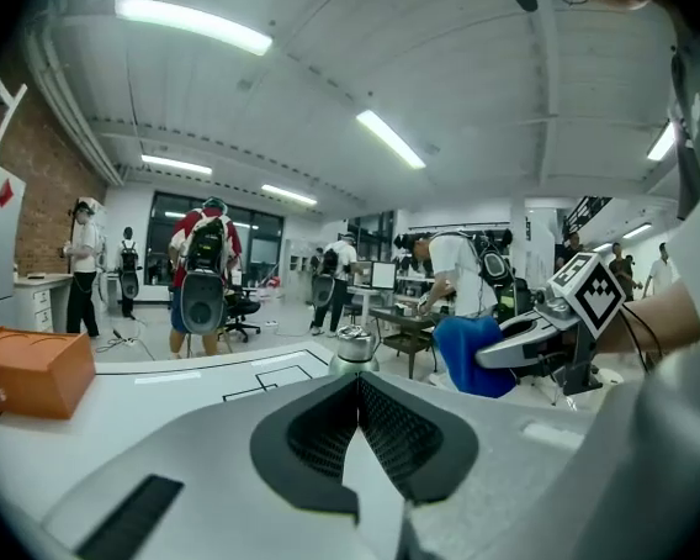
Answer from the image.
closer: the point at x=266, y=232 or the point at x=351, y=448: point at x=351, y=448
sensor-to-point at x=380, y=167 distance (feet): 9.7
the point at x=328, y=194 z-depth (feet): 12.9
depth reading for the point at x=266, y=300 (feet): 15.5
measured depth of the point at x=210, y=344 (feet): 4.5
the point at x=349, y=200 z-depth (feet): 14.2
